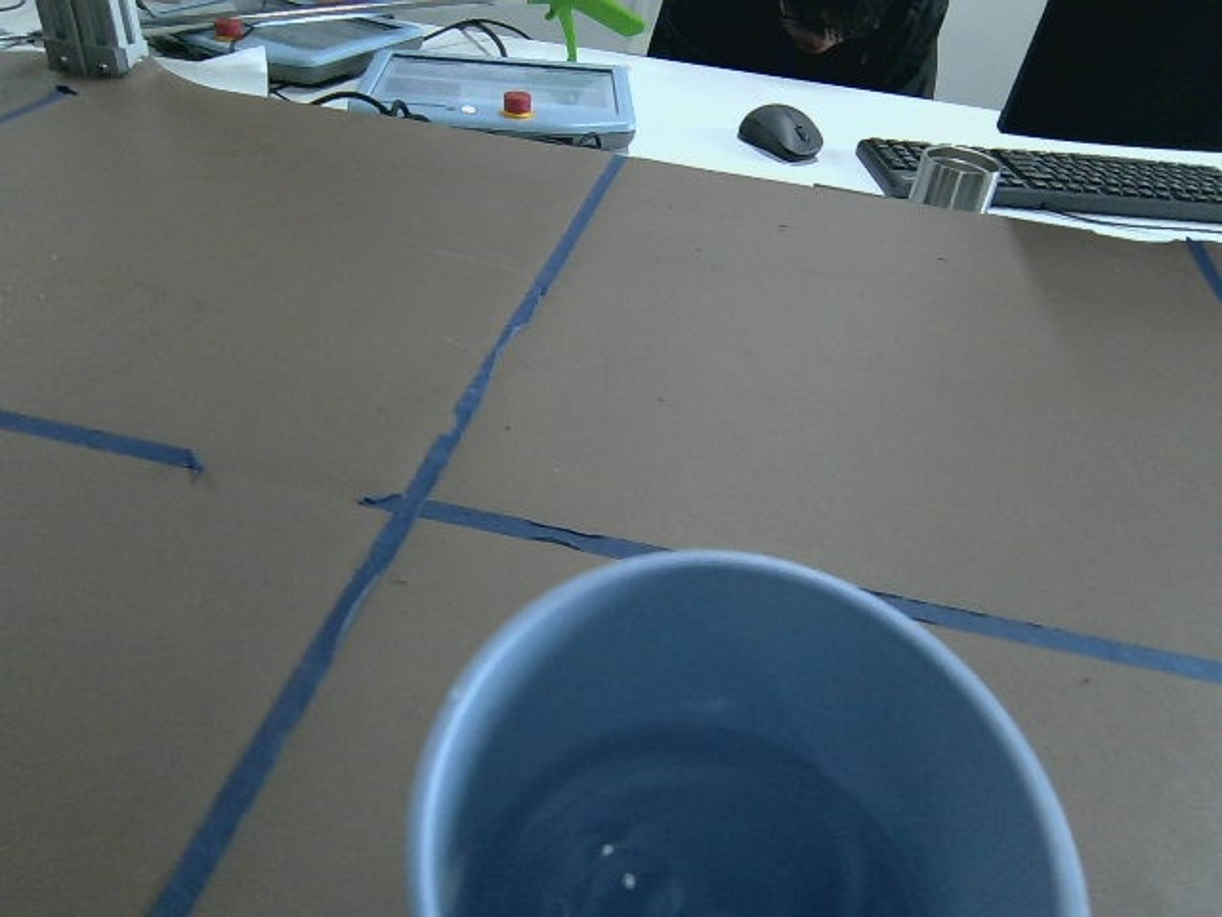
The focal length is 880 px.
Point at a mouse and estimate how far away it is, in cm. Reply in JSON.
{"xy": [779, 132], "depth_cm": 96.4}
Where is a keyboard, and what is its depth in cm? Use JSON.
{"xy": [1070, 176], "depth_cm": 94.5}
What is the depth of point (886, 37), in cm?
131.4
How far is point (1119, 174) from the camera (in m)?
0.966
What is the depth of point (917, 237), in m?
0.574
